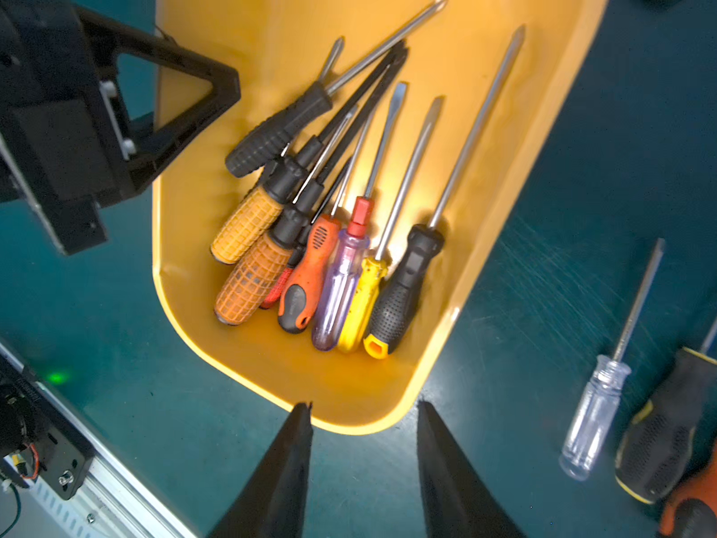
Up or down in image to aim the jaws at the black handle at column 262, row 144: Up.
end effector lateral offset to the screwdriver at column 394, row 310: Right 2.3 cm.
fingertip-to-orange handle at column 301, row 296 lateral offset: Left 3.6 cm.
forward reach from the gripper tips to the black handle at column 262, row 144: 12.5 cm.
